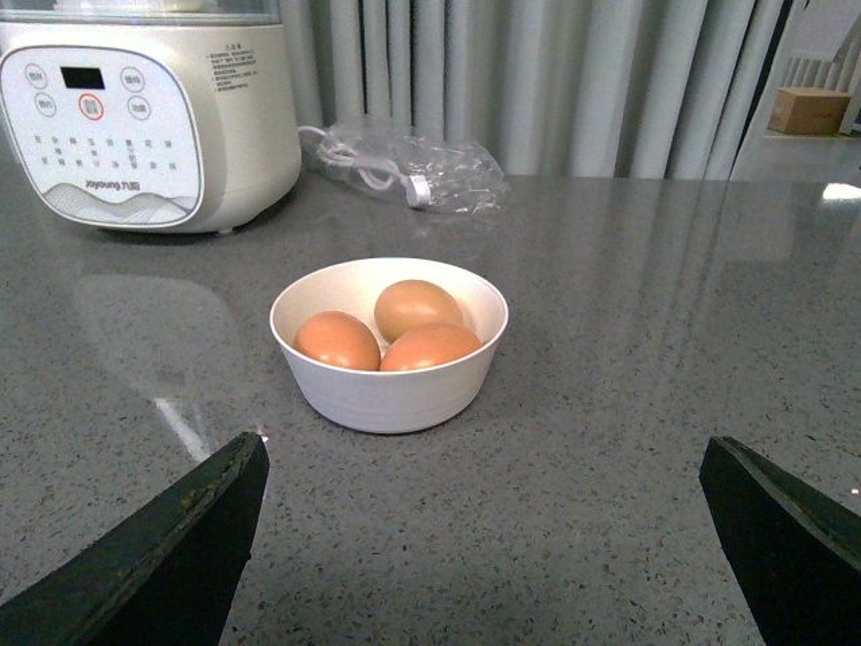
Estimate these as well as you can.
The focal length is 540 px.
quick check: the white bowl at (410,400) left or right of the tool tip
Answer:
left
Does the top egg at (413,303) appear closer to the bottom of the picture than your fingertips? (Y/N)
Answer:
N
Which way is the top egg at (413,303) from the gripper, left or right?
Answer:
left
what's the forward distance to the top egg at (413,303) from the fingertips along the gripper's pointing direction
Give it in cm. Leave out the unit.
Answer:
17.8
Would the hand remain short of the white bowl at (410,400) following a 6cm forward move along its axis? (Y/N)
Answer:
Y
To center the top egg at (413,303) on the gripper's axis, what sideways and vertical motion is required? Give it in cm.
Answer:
1.8 to the left / 6.1 down
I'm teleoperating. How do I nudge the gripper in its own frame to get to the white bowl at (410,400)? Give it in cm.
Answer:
1.7 to the left / 7.3 down / 11.0 forward
